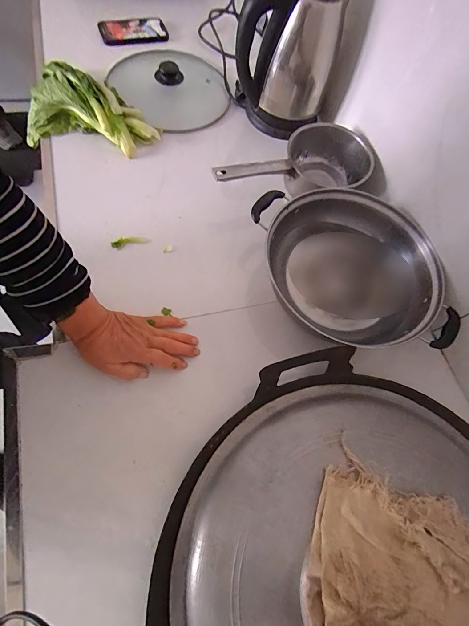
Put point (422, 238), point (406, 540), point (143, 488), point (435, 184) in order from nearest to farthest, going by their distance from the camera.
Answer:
point (406, 540) < point (143, 488) < point (422, 238) < point (435, 184)

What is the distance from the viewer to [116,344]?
1.348 feet

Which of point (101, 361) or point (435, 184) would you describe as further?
point (435, 184)

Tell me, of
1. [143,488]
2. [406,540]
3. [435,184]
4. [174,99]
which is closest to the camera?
[406,540]

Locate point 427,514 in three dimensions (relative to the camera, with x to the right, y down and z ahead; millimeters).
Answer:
(211, 220, 344)

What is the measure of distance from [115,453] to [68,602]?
147 mm

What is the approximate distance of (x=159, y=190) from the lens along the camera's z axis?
1.854 feet

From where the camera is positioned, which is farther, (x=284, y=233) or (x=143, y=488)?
(x=284, y=233)

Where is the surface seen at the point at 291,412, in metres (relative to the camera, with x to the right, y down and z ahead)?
(0.075, 0.132, 0.416)

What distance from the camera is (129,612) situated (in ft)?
1.102

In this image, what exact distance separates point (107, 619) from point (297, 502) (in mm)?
232

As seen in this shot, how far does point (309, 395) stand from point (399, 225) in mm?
307

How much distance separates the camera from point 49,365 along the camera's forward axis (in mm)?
432

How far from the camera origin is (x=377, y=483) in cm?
35.6

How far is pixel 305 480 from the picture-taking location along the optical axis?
366mm

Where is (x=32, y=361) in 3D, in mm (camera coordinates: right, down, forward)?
(-273, 66, 426)

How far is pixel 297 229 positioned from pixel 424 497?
0.407 m

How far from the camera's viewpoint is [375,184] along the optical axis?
57.6 cm

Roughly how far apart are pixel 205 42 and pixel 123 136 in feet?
1.237

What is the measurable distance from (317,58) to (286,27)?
71mm

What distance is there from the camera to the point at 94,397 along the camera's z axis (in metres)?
0.437

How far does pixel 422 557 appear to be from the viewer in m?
0.327

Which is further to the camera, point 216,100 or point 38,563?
point 216,100
